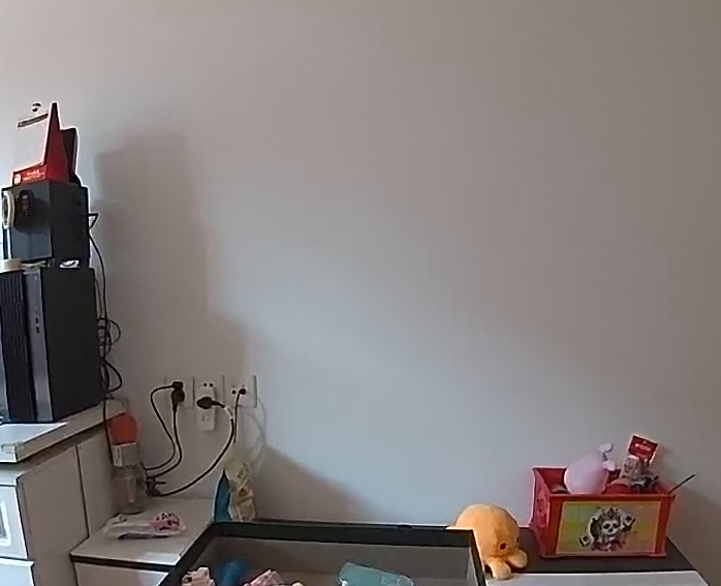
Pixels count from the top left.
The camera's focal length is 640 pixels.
Find the depth of the red toy box @ <597, 524>.
(A) 2.64 m (B) 0.68 m (C) 1.34 m (D) 5.20 m
-> C
Depth to the surface at <184, 524>, please.
(A) 1.40 m (B) 0.79 m
-> A
How far does the camera sit from the surface at <265, 384>?
(A) 0.73 m (B) 1.09 m (C) 1.62 m
-> C
What's the depth to the surface at <518, 314>?
(A) 0.19 m (B) 1.59 m (C) 0.78 m (D) 0.38 m
-> B
Q: distance between the surface at <126, 91> and the red toy box @ <597, 524>?
(A) 0.94 m (B) 2.98 m (C) 1.67 m
-> C
